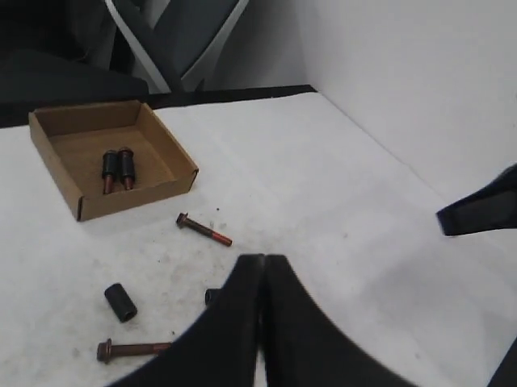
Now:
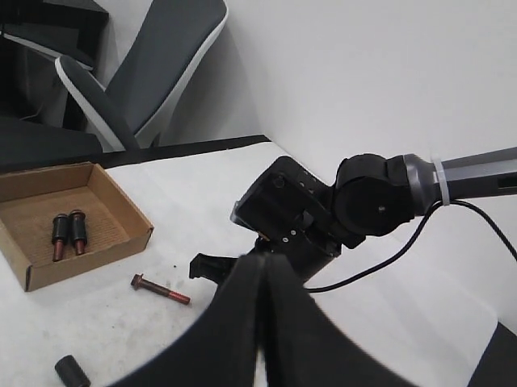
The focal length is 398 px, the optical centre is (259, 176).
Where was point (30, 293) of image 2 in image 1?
[82, 222]
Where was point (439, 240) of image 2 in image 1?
hidden
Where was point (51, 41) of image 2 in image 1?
out of view
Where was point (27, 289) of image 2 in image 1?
[79, 219]
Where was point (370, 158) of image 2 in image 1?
moved
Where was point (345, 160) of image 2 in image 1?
moved
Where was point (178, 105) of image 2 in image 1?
[224, 50]
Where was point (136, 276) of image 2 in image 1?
[181, 214]
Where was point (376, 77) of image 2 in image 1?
[442, 23]
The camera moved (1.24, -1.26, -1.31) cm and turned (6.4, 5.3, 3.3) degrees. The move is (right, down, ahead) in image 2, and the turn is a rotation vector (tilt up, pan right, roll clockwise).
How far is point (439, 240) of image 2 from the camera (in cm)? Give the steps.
In image 1: hidden, so can't triangulate
Estimated depth ≈ 76.5 cm
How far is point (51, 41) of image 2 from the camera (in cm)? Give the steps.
In image 1: out of view, so can't triangulate
Estimated depth ≈ 116.2 cm
